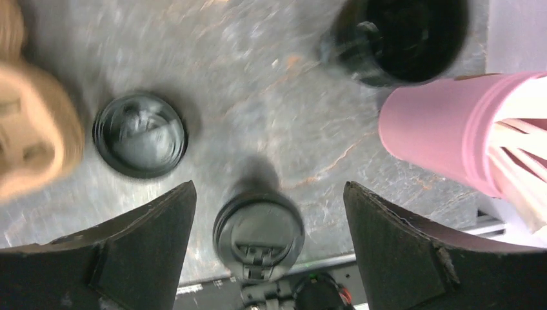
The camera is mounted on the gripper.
Depth difference? the surface at (422, 152) vs. the surface at (135, 217). Use centimeters.
That's about 20.3 centimetres.

Q: distance between the surface at (135, 217) and the surface at (283, 27)? Use centimeters.
It comes to 28.6 centimetres.

Where along the depth axis is the surface at (260, 241), counting from the camera? Use centimeters.
Looks like 25.9 centimetres.

is the surface at (151, 293) further away than 24 centimetres from cam
Nope

